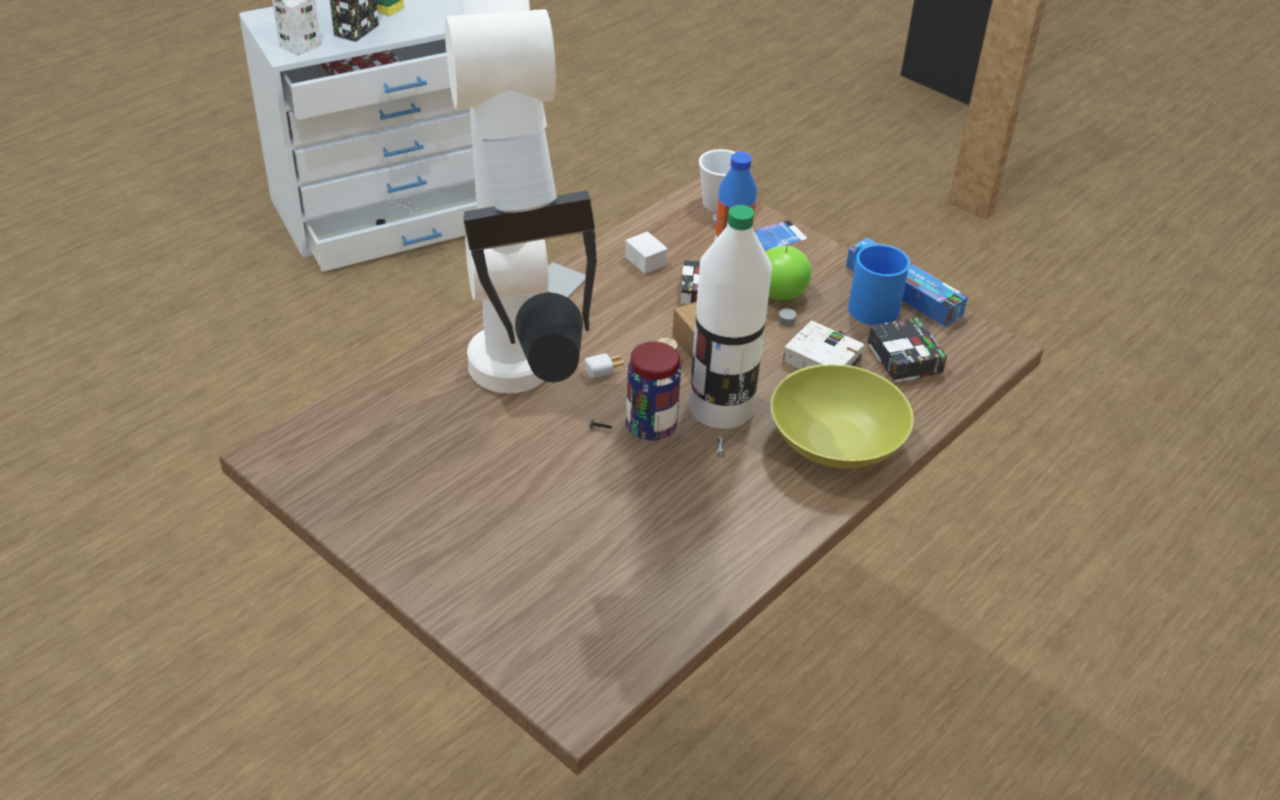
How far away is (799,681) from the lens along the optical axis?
2.646 metres

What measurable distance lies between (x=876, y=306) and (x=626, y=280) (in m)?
0.368

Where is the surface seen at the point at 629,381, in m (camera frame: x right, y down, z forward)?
(-0.013, -0.023, 1.726)

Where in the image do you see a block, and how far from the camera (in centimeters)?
(646,252), 202.6 centimeters

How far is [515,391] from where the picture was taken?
1.826 m

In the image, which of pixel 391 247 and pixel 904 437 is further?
pixel 391 247

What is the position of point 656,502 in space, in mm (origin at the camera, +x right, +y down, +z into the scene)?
(20, 127, 1693)

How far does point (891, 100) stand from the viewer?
170.33 inches

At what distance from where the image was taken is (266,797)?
2418 mm

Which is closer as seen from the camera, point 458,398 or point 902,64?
point 458,398

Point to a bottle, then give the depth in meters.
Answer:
(730, 324), 1.680 meters

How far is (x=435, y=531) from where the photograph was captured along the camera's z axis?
164.4 centimetres

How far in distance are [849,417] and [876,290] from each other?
0.218m

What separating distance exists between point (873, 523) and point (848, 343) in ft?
3.759

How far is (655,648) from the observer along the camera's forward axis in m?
1.526

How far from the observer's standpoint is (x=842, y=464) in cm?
169.6

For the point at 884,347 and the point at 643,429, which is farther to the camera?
the point at 884,347

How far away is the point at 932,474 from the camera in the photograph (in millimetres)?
3083

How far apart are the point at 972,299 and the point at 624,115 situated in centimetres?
126.7
